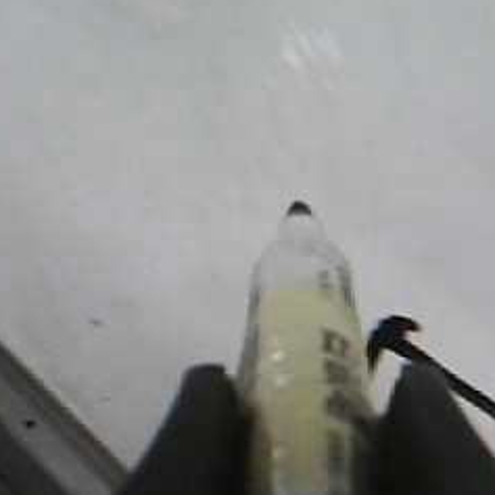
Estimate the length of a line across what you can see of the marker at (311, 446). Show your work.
True span ≈ 1.1 cm
Opposite edges: (252, 449), (364, 444)
Apparent span = √((364 − 252)² + (449 − 444)²) = 112 px
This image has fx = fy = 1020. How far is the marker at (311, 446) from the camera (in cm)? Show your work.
Depth = focal length × true span / apparent span = 1020 × 1.1 / 112 = 10.0 cm
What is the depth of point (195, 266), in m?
0.30
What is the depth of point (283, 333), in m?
0.11
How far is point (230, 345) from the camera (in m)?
0.29
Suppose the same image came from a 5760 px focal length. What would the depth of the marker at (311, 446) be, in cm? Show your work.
Depth = focal length × true span / apparent span = 5760 × 1.1 / 112 = 56.6 cm
